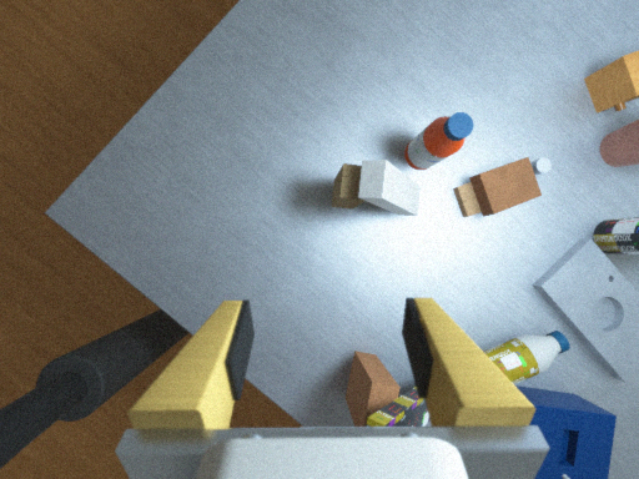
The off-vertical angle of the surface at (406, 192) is 34°.
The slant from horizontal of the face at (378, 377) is 89°.
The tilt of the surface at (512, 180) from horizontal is 12°.
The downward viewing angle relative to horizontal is 86°.
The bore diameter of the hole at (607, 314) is 2 inches.
